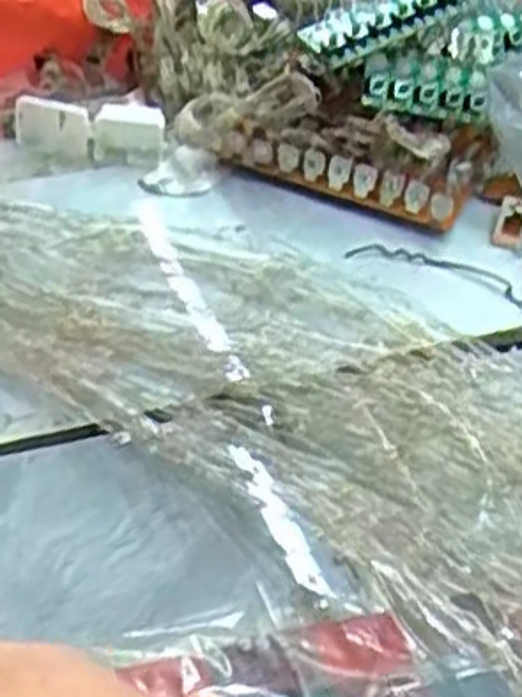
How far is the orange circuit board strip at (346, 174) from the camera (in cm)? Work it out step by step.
Opposite edges: (218, 154), (474, 161)
Physical span ≈ 9.1 cm
Span in pixels = √((474 − 218)² + (161 − 154)²) = 256 px
Focal length ≈ 1080 px
Depth = focal length × physical span ÷ span in pixels = 1080 × 9.1 ÷ 256 = 38.4 cm
